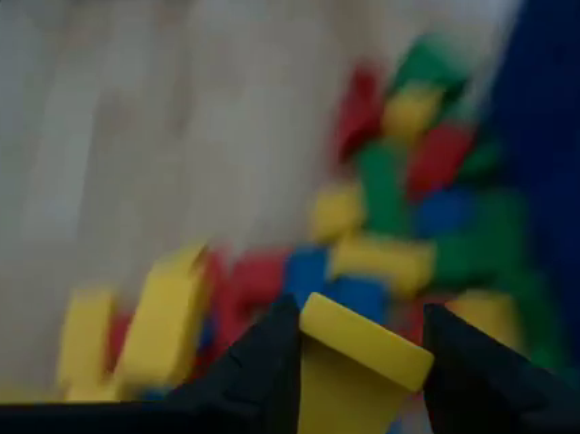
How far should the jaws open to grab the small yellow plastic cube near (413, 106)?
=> 1.5 inches
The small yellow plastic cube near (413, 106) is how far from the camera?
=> 13.5 inches
